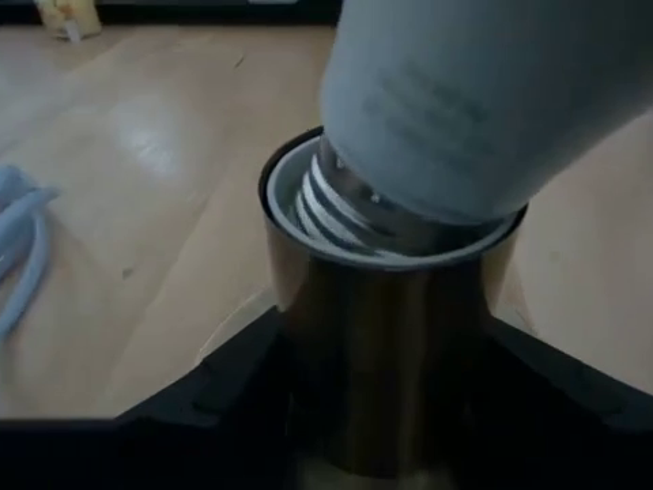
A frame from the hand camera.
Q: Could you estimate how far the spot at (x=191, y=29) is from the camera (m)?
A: 0.426
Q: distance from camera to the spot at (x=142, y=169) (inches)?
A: 9.1
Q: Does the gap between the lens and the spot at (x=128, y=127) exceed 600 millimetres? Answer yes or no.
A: No
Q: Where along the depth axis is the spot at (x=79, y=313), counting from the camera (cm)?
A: 15.5
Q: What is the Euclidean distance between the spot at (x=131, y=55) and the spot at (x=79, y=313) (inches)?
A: 11.7
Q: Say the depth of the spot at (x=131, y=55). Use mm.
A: 374
